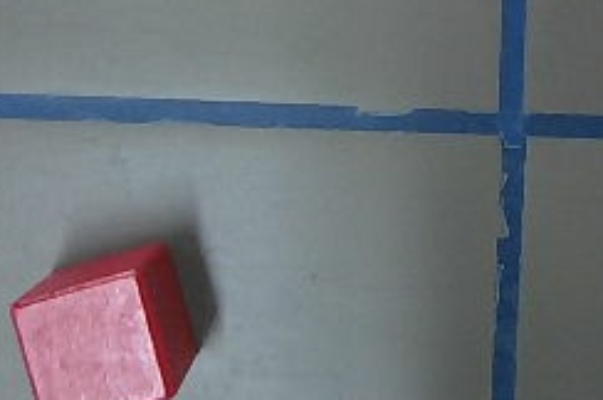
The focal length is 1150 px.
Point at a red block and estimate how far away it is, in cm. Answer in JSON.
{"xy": [105, 329], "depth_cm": 41.5}
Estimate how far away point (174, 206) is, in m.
0.466
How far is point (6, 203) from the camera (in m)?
0.463
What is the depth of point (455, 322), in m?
0.473
